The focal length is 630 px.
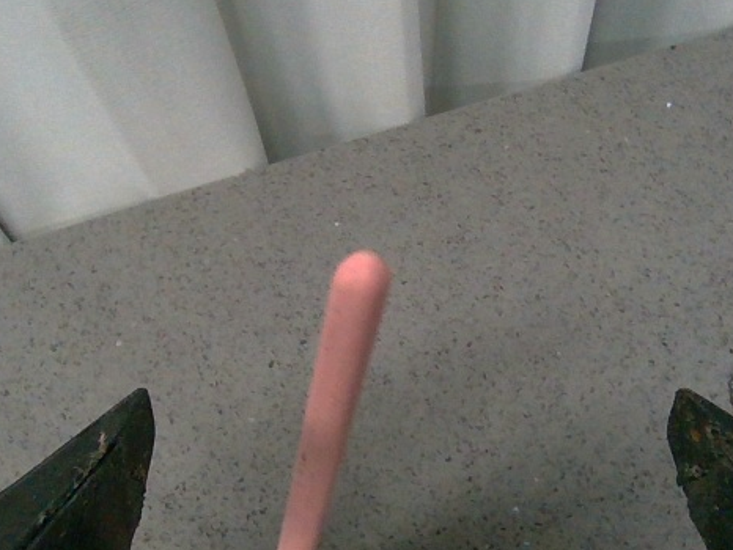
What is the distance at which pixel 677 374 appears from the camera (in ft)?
0.95

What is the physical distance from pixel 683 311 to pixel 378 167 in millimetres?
181

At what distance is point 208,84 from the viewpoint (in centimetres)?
33.5

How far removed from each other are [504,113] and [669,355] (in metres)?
0.18

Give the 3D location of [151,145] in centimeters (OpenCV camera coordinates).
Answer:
(-12.1, -7.3, 34.6)

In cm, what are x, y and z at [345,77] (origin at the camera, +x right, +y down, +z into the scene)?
(-1.3, -11.8, 37.2)

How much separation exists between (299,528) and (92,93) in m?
0.27

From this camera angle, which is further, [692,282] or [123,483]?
[692,282]

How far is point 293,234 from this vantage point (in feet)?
1.16

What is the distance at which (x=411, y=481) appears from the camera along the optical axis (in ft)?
0.90

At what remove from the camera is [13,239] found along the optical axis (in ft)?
1.27

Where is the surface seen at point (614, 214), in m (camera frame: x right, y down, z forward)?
(0.133, -0.033, 0.341)

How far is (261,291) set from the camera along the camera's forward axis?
0.34 metres

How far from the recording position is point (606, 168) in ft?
1.17

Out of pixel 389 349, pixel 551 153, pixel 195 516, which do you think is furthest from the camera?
pixel 551 153

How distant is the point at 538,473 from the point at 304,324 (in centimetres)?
13.2

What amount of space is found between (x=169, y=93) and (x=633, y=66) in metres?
0.29

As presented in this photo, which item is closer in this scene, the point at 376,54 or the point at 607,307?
the point at 607,307

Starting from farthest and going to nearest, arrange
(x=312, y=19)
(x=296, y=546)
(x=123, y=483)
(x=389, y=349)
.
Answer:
(x=312, y=19)
(x=389, y=349)
(x=296, y=546)
(x=123, y=483)

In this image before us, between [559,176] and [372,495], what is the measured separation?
204 mm

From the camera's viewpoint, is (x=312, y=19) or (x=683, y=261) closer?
(x=683, y=261)

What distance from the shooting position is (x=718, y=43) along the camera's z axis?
1.323 feet

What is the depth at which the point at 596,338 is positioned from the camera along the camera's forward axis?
0.30 metres
